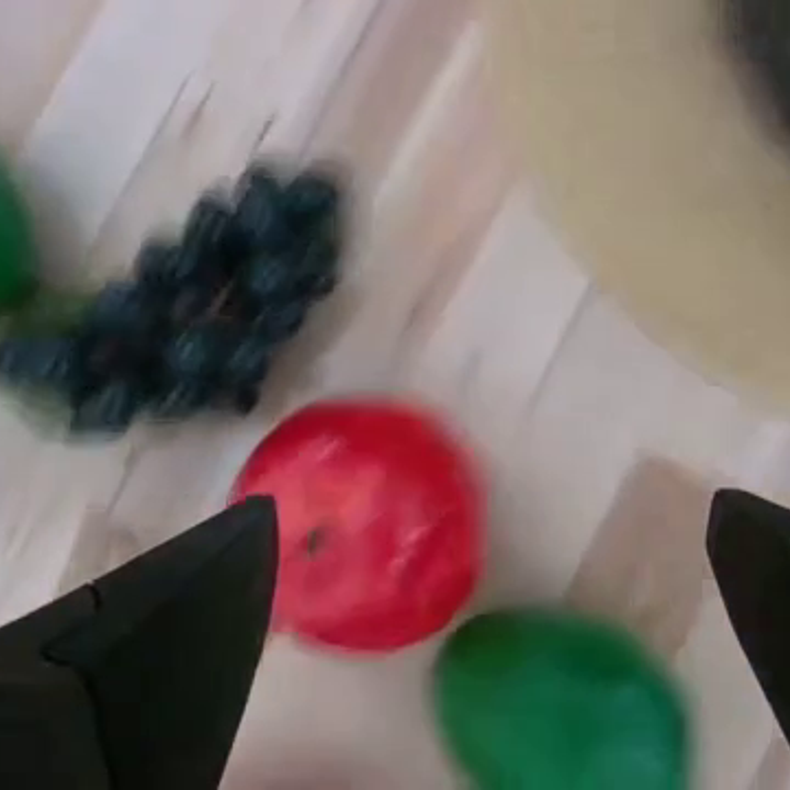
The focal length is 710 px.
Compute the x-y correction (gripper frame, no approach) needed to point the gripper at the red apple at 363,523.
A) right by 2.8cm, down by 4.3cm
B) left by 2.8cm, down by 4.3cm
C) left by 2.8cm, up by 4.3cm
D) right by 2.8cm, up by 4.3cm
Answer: B)
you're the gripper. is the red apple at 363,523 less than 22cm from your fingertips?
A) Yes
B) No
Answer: A)
